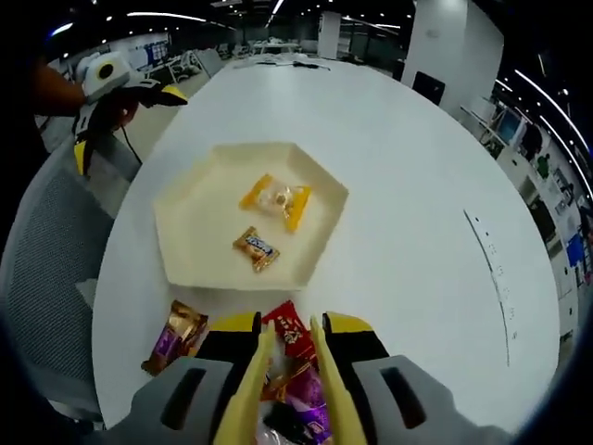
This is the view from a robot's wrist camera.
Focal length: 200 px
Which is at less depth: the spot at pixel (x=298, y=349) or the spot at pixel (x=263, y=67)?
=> the spot at pixel (x=298, y=349)
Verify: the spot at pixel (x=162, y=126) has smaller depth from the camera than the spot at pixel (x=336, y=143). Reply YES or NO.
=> NO
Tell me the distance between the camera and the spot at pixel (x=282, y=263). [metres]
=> about 0.185 m
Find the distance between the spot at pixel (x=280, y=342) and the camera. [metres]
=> about 0.146 m
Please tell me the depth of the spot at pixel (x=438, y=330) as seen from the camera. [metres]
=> about 0.148 m
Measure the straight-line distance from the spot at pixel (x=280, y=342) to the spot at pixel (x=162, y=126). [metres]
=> about 2.949 m
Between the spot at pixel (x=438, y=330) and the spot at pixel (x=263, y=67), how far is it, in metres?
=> about 1.215 m
